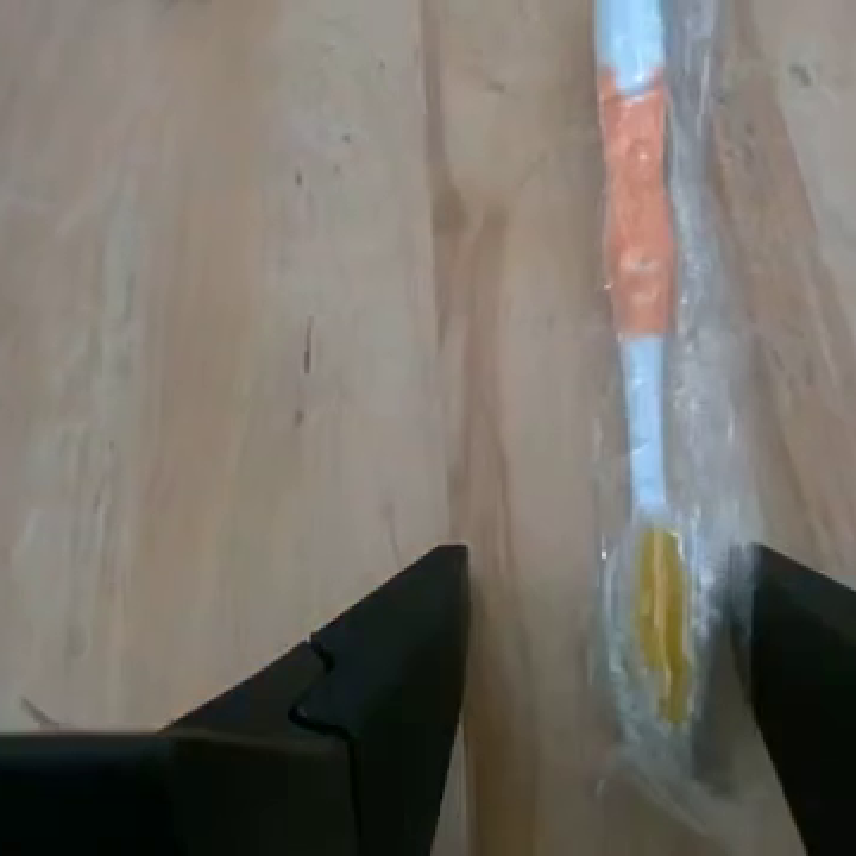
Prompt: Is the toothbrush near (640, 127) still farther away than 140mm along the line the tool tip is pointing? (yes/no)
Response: No.

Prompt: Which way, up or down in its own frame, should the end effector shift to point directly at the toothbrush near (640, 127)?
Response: up

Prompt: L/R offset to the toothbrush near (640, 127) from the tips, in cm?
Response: 1.2 to the right

